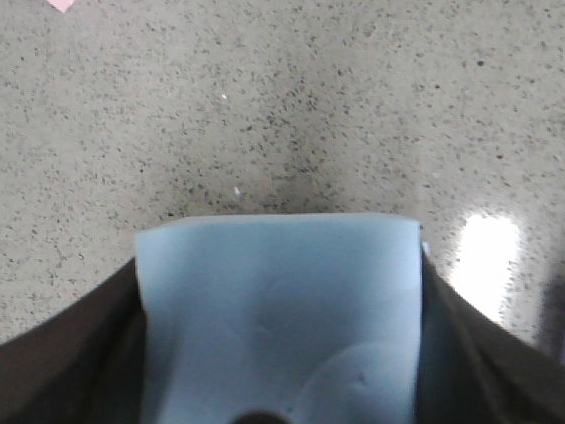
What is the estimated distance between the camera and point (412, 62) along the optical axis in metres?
0.241

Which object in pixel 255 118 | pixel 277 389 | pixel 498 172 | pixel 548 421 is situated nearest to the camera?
pixel 548 421

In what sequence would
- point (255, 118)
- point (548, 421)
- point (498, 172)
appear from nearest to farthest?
1. point (548, 421)
2. point (498, 172)
3. point (255, 118)

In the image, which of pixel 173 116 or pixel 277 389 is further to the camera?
pixel 173 116

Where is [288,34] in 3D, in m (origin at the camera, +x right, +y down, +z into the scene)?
(0.003, -0.094, 0.255)

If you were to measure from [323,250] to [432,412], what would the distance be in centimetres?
3.5

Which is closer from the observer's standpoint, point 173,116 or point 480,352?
point 480,352

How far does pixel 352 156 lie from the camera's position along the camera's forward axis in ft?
0.794

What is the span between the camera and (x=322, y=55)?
0.250m

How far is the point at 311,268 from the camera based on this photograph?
96 millimetres

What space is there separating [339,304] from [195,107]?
18.9 cm

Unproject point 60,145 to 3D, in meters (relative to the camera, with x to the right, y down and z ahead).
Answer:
(-0.122, -0.037, 0.273)

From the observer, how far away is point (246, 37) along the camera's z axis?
25.9cm

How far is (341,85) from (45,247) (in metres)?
0.179

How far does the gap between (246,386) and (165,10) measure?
23.4 centimetres

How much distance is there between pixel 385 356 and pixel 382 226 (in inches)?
0.97

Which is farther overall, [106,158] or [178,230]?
[106,158]

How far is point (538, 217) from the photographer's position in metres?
0.223

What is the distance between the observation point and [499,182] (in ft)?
0.748

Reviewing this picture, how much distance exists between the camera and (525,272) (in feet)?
0.728

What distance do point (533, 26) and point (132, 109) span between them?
0.209 m

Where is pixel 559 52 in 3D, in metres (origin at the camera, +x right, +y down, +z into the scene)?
(0.132, -0.076, 0.228)

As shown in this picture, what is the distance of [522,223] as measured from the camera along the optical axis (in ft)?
0.736
